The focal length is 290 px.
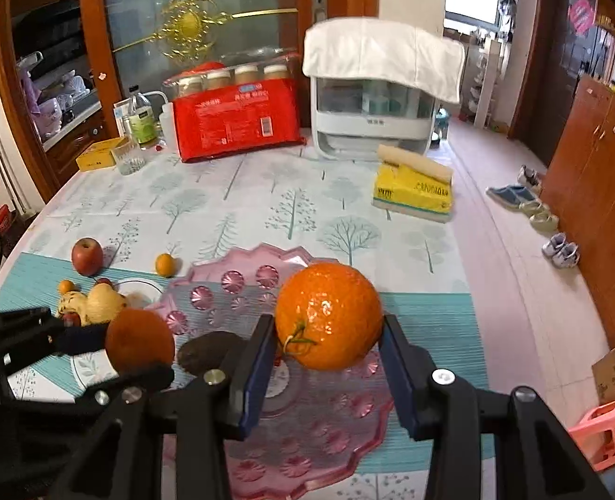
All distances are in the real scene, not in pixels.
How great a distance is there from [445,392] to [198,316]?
1.000ft

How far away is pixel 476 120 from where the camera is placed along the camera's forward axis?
2.464 metres

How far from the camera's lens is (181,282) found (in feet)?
1.022

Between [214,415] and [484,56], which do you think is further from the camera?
[484,56]

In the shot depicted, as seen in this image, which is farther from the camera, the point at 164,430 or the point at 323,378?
the point at 323,378

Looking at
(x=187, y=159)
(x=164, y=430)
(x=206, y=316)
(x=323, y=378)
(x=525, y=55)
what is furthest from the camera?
(x=525, y=55)

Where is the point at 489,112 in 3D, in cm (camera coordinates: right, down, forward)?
(197.1, -152.0, 241.1)

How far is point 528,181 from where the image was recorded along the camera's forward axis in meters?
1.714

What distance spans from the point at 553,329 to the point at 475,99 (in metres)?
2.506

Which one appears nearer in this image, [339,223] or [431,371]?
[431,371]

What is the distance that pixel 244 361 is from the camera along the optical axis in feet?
0.287

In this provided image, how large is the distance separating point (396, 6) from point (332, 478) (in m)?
0.797

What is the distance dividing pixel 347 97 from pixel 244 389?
0.538 meters

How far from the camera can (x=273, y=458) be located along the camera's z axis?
21.2cm

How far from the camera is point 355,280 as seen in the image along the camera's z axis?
0.108 metres

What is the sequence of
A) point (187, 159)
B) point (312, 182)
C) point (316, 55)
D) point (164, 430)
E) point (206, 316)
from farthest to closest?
point (187, 159), point (312, 182), point (316, 55), point (206, 316), point (164, 430)

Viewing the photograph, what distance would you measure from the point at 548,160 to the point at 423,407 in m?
3.087

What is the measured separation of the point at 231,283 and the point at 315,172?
31.7cm

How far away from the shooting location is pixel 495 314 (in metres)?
0.327

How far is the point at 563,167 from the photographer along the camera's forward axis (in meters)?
1.314

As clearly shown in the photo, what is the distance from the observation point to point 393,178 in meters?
0.455

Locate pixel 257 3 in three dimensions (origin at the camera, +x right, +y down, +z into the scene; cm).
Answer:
(-14.0, -61.6, 51.7)

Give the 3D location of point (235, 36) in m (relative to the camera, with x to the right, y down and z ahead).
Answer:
(-0.200, -0.554, 0.583)
